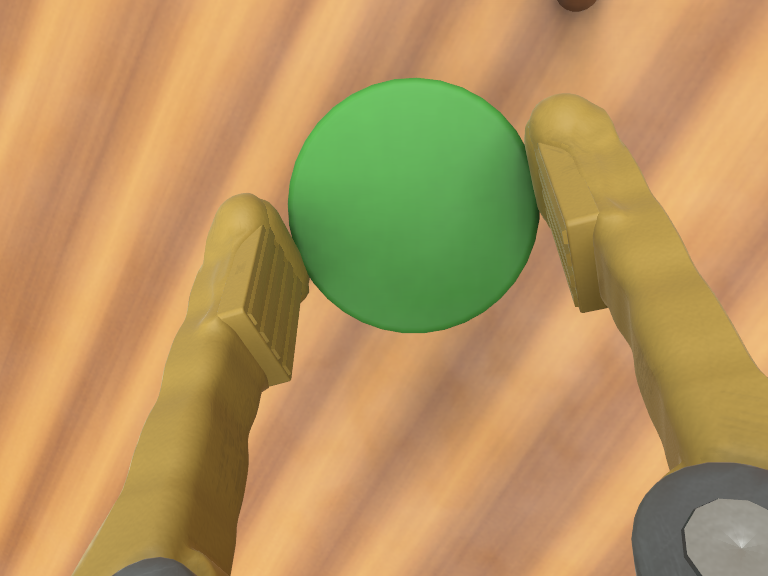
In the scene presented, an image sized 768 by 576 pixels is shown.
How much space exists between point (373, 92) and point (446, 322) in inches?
2.20

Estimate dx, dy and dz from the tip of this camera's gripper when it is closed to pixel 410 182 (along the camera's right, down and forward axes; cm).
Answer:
(0.1, -0.5, -0.1)

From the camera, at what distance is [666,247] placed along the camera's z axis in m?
0.084

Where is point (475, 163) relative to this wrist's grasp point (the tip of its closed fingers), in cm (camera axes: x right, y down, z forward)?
(1.5, -0.9, -0.4)

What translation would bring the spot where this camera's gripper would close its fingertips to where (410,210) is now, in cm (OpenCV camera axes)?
(0.1, 0.1, 0.0)

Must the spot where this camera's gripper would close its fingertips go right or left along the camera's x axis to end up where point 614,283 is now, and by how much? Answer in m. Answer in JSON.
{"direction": "right", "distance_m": 0.030}

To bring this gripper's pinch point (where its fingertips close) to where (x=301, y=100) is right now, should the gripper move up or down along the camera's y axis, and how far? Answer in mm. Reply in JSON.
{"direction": "up", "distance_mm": 55}

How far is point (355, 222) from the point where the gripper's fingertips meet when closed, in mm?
13

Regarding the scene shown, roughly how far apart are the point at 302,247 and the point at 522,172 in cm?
5.5

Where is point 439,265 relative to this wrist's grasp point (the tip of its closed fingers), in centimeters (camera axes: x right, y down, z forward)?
(0.8, 1.4, 0.2)

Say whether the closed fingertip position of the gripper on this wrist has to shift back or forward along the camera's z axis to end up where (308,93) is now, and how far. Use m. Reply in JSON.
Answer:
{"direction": "forward", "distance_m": 0.092}

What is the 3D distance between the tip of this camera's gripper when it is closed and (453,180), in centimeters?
1.2

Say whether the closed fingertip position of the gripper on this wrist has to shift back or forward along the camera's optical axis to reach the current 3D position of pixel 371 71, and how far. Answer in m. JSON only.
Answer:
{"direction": "forward", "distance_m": 0.087}

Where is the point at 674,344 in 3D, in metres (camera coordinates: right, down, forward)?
(0.036, 0.007, 0.071)

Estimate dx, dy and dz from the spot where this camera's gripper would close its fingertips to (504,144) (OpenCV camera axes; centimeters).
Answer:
(2.2, -1.3, -0.6)

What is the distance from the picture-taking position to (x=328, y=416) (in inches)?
9.90

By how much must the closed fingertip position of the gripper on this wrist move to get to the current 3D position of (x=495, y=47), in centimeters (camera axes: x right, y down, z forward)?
(3.6, -6.9, 7.8)

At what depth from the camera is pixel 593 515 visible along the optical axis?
240mm

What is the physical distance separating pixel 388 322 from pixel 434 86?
0.182 ft

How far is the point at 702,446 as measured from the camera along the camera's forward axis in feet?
0.202
